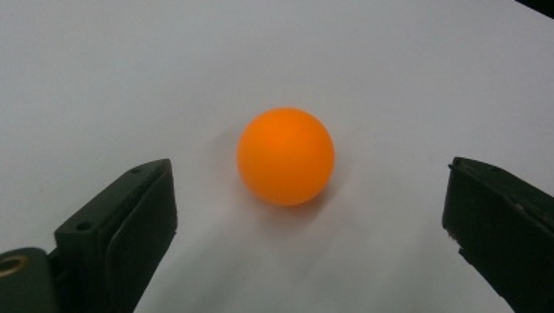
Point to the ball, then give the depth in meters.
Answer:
(285, 155), 0.117 meters

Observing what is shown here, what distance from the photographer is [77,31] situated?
0.19 meters

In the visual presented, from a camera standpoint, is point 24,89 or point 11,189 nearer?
point 11,189

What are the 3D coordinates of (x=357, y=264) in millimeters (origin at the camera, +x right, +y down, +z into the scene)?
(33, 45, 133)

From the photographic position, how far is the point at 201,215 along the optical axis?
0.14 metres

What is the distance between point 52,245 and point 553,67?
1.043 ft

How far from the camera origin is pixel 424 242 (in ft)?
0.47

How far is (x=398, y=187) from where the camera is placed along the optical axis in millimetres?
156

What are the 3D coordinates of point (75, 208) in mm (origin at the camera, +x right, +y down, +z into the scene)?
(-82, 21, 131)

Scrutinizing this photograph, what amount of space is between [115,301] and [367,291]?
97 mm

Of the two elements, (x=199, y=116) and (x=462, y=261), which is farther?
(x=199, y=116)

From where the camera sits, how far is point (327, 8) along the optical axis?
0.23m

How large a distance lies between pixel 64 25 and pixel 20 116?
6.9 centimetres

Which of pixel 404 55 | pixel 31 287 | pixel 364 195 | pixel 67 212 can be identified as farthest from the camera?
pixel 404 55

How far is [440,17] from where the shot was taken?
0.802 ft

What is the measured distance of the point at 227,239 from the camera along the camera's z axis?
0.13 m

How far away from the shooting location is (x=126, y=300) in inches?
2.65

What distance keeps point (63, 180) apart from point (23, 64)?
79mm
